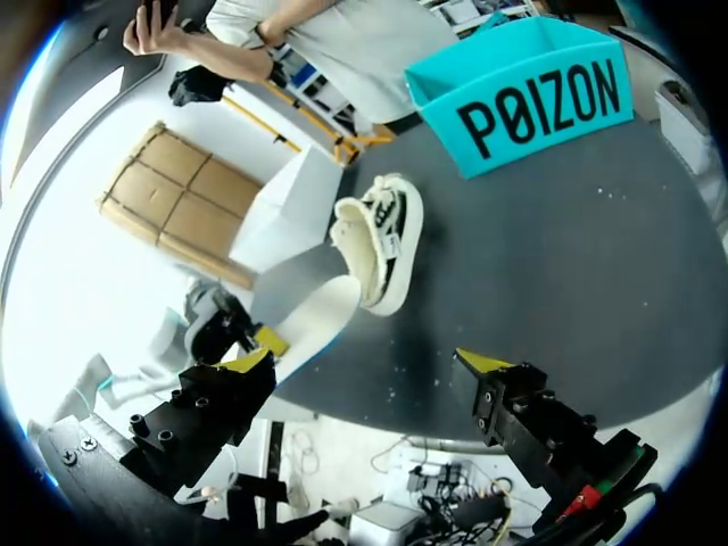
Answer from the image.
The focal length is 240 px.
The real-world distance between point (404, 436) and point (276, 79) is approximately 277.0 cm.
In the depth comparison of point (263, 281) and point (276, 79), the closer one is point (263, 281).
The segment joining point (485, 94) and point (263, 281) has a length of 81.8 cm.
The range offset of point (248, 108) beyond point (485, 94) is 144.1 cm.
In this image, the depth of point (352, 292) is roughly 31.0 cm.
In terms of distance to the camera, between point (404, 436) and point (242, 454) the larger belongs to point (242, 454).
